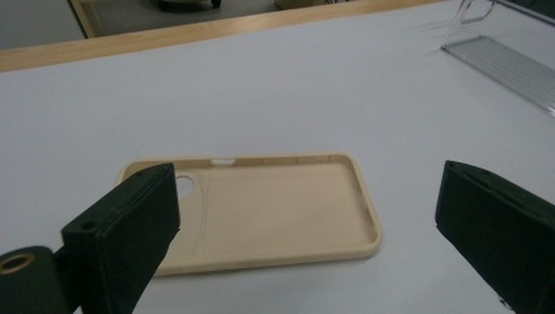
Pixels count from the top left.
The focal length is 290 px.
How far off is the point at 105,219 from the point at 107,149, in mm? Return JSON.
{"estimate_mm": 188}
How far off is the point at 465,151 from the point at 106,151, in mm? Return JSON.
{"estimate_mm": 296}
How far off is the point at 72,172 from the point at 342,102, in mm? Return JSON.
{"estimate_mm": 234}
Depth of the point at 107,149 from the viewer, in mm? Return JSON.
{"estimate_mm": 221}
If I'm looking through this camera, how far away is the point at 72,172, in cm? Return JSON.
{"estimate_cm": 20.4}
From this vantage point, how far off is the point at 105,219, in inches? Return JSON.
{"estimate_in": 2.4}
